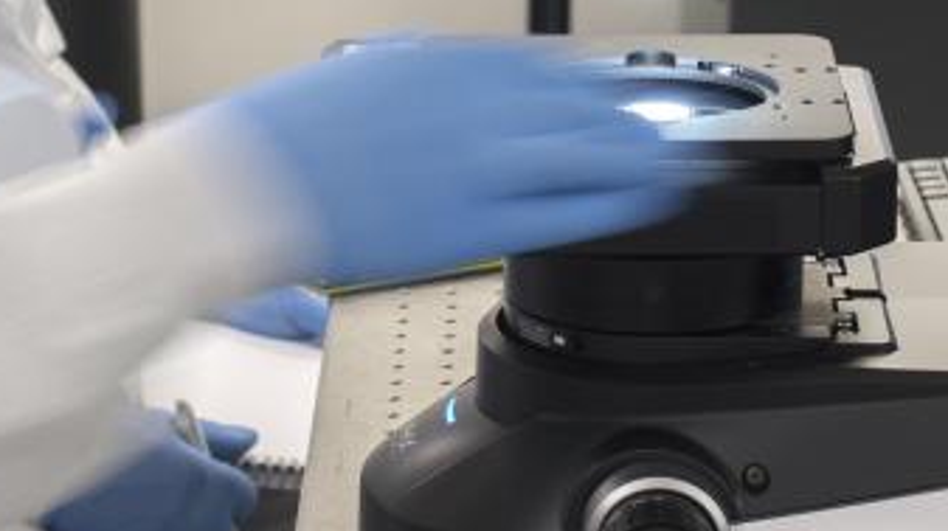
The Euclidean distance from the point at [538, 293] to the blue latex glove near [451, 155] measures 0.2m.
Seen from the camera, the point at [780, 214] lies at a depth of 2.3m.
The image puts the blue latex glove near [451, 155] at a depth of 2.1m.
The real-world distance between the point at [780, 214] and the point at [904, 15] is approximately 1.8m.
The range from the camera to the point at [538, 293] is 2.3m.
As far as I can tell, the point at [904, 15] is 4.0m from the camera.
Seen from the camera, the point at [113, 203] lies at a depth of 2.1m.
